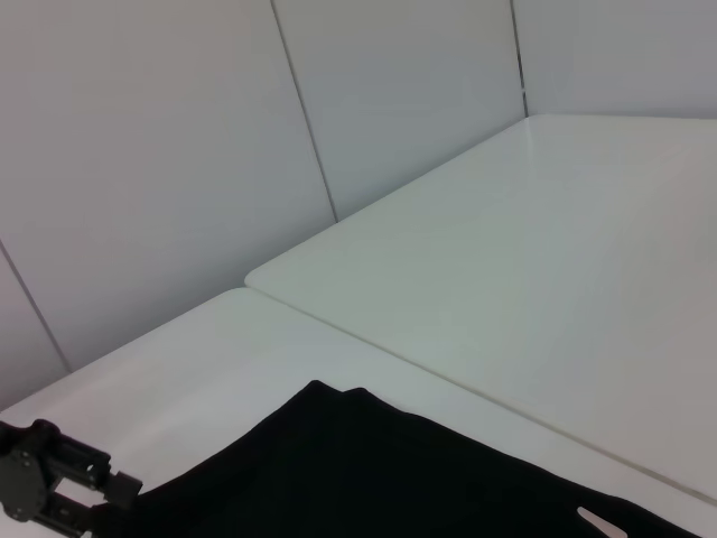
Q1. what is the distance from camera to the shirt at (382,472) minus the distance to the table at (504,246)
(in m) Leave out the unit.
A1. -0.276

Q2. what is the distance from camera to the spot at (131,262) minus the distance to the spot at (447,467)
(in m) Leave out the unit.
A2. 0.372

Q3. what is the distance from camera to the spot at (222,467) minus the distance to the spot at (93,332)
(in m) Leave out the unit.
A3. -0.303

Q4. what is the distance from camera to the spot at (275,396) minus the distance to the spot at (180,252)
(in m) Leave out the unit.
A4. -0.257

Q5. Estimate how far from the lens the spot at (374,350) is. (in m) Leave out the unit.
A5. 0.650

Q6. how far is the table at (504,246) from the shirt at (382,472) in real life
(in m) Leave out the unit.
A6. 0.357

